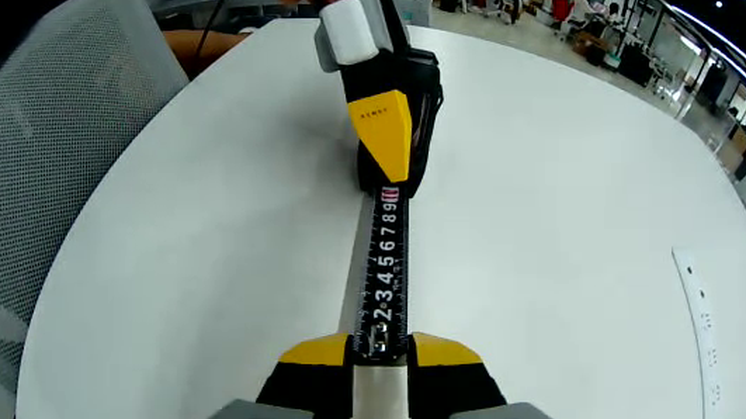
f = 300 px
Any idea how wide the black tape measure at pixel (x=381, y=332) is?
0.8 in

